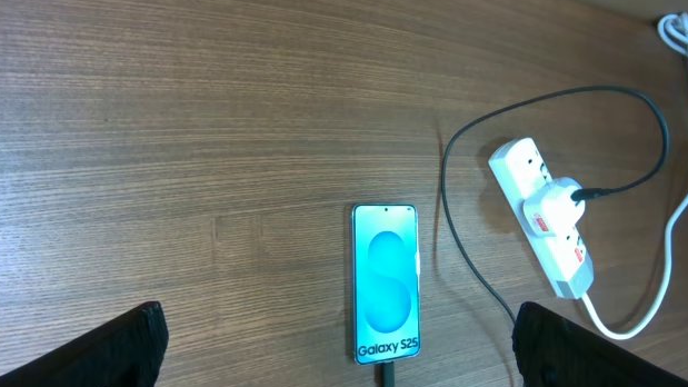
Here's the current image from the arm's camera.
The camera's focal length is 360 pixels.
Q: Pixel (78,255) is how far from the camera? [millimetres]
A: about 250 millimetres
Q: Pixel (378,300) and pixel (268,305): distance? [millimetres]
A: about 101 millimetres
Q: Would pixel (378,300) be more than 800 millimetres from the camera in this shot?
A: nope
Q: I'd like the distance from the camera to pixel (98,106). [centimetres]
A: about 26.4 centimetres
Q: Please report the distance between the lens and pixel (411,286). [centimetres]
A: about 34.9 centimetres
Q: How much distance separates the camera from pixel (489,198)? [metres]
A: about 0.416 metres
